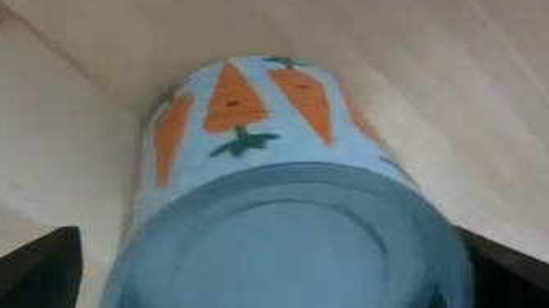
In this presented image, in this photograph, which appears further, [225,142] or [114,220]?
[114,220]

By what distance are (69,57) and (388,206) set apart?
0.281 ft

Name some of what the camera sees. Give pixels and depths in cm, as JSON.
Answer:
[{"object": "carrot can", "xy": [284, 266], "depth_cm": 9.9}]

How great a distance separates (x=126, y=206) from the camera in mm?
149

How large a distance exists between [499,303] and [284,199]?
39 mm

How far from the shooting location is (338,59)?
0.442 feet

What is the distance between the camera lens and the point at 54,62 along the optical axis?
0.129 metres

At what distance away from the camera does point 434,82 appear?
140 millimetres

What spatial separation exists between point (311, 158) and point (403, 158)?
0.068 metres

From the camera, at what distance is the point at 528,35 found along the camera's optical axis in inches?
5.37

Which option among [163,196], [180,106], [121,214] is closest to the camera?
[163,196]

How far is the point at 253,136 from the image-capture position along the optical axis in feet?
0.302

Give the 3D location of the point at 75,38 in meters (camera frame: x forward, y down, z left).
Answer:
(0.127, -0.028, 0.049)

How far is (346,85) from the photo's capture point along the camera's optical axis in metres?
0.138

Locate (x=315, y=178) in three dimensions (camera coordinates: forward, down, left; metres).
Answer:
(0.088, 0.004, -0.006)

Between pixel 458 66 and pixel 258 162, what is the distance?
75mm

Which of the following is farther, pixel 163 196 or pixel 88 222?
pixel 88 222

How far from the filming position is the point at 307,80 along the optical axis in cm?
11.9
